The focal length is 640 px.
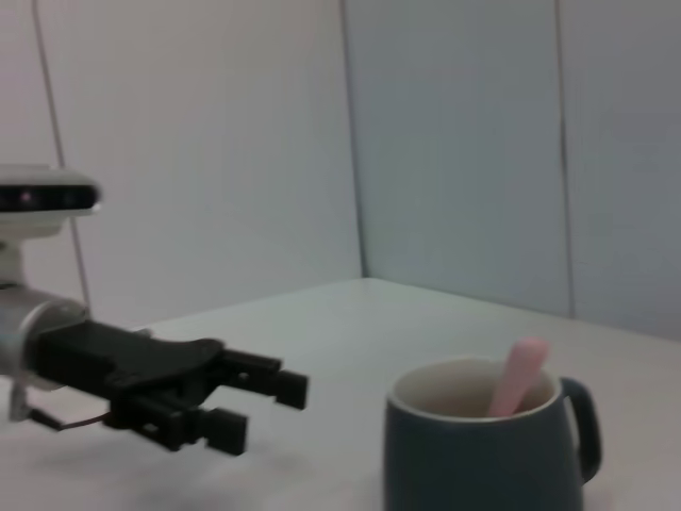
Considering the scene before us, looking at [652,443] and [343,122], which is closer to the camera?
[652,443]

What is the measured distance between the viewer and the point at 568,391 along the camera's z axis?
0.330 m

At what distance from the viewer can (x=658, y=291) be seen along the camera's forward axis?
59.2 centimetres

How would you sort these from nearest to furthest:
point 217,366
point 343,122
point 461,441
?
point 461,441 < point 217,366 < point 343,122

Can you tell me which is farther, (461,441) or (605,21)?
(605,21)

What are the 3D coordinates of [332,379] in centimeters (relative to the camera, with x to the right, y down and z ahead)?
(-1.3, 10.9, 57.4)

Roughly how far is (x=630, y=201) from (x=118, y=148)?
570 mm

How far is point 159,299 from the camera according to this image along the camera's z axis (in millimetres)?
833

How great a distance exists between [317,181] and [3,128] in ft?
1.322

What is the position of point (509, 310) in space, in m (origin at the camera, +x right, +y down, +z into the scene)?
(0.186, 0.061, 0.743)

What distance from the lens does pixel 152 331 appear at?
2.606 ft

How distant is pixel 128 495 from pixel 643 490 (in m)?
0.301

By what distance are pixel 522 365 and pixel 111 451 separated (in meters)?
0.310

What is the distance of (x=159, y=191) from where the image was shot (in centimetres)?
81.3

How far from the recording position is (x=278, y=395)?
37.0cm

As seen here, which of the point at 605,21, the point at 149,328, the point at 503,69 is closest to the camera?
the point at 605,21

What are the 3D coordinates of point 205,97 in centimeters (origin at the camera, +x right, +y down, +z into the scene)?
(-18.1, -20.4, 82.9)

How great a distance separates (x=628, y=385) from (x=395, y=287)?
0.445 meters

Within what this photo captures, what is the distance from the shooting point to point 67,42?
0.733 meters

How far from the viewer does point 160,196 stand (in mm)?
813

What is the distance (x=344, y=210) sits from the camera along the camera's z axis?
3.184 feet

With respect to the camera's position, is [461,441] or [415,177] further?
[415,177]

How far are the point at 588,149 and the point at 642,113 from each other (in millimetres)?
63
